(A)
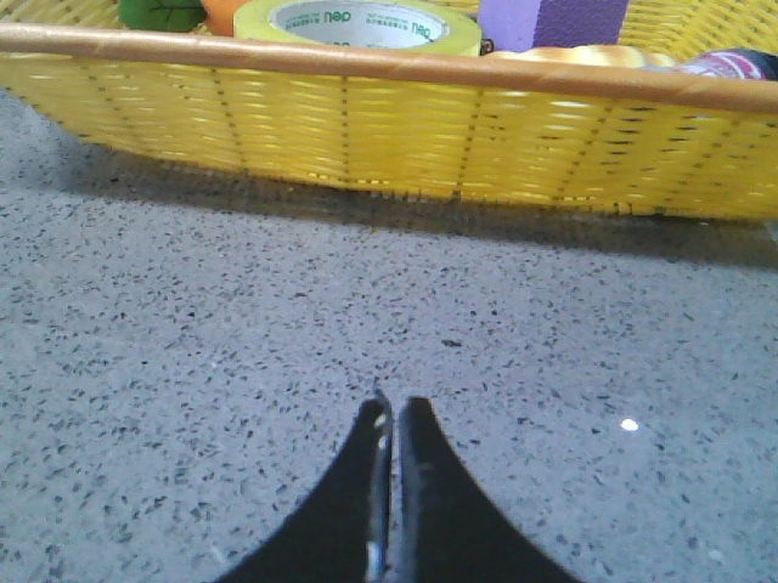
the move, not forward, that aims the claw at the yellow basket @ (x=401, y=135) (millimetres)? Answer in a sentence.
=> You point straight at the yellow basket @ (x=401, y=135) after moving 4 mm to the right and 44 mm up.
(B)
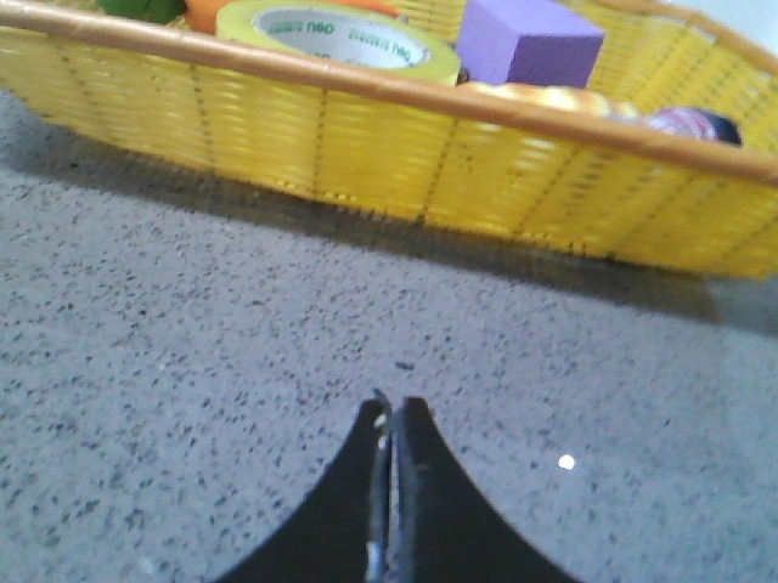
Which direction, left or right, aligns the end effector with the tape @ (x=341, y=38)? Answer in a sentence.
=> Aligning the TCP with the tape @ (x=341, y=38) requires a shift to the left.
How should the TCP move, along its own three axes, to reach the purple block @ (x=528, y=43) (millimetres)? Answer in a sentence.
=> For the tool tip to get to the purple block @ (x=528, y=43), move it 78 mm to the right, 77 mm up and 257 mm forward.
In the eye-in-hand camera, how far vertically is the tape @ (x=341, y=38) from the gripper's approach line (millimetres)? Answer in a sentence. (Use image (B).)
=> In the gripper frame, the vertical correction needed to align with the tape @ (x=341, y=38) is 79 mm up.
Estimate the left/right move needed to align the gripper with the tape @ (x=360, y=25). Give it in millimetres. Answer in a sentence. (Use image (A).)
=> Taken left-right from the claw, the tape @ (x=360, y=25) is located 15 mm to the left.
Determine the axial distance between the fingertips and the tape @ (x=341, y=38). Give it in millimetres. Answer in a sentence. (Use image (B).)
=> Along the gripper's pointing direction, the tape @ (x=341, y=38) lies ahead of the fingertips by 239 mm.
